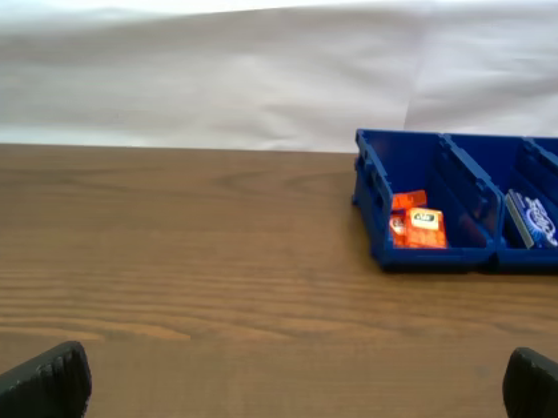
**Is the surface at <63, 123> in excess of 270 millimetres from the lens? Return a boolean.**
True

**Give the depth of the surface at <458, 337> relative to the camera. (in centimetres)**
Around 33.3 centimetres.

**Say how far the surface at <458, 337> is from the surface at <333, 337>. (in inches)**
Around 3.9 inches.

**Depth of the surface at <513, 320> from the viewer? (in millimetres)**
Around 349 millimetres.

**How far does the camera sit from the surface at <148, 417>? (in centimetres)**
Around 26.5 centimetres.

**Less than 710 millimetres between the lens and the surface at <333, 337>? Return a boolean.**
True

